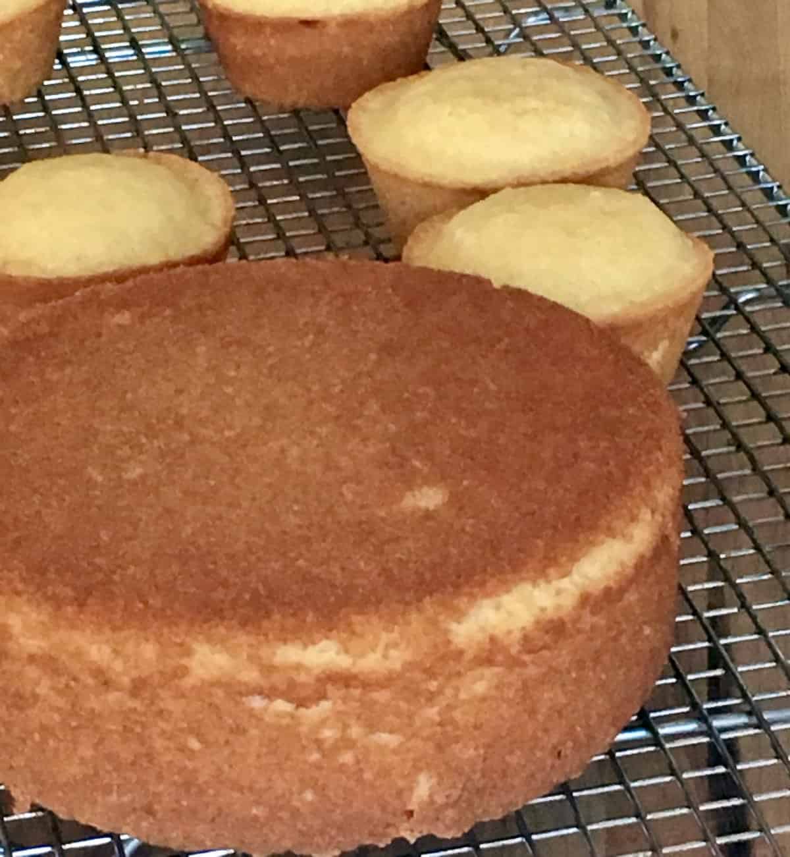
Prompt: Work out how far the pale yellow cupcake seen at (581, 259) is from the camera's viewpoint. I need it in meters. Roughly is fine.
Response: Roughly 0.50 meters

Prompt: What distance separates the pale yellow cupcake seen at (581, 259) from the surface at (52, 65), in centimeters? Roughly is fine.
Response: Roughly 20 centimeters

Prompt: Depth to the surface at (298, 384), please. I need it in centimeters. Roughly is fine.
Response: Roughly 46 centimeters

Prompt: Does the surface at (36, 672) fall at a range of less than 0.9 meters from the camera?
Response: Yes

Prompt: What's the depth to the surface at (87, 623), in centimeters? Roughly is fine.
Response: Roughly 41 centimeters

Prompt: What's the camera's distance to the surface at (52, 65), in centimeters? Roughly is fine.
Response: Roughly 63 centimeters

